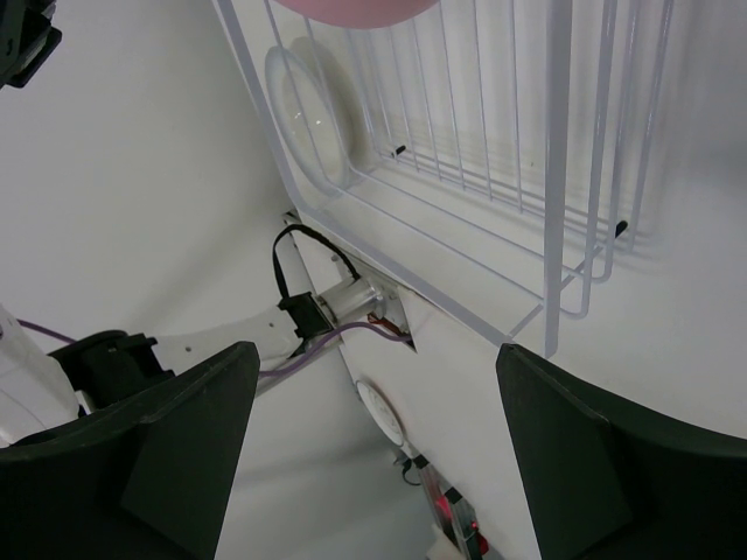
fingers to the rack at column 470, row 90 forward along the approach axis ... 25.1 cm.
the pink plate at column 358, row 20 distance (gripper tips) ... 12.8 cm.
lateral correction for the rack at column 470, row 90 ... Right 7.2 cm.
